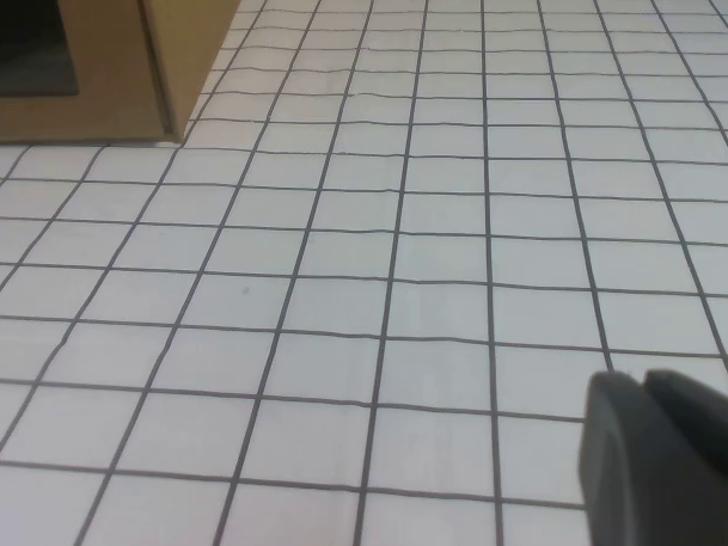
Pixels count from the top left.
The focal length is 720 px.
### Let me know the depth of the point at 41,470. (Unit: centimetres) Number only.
27.4

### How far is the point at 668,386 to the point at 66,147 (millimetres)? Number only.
442

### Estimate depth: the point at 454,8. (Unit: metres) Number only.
0.621

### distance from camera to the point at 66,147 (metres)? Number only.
0.464

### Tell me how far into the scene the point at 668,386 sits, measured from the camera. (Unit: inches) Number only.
3.9

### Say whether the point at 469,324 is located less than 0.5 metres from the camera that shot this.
yes

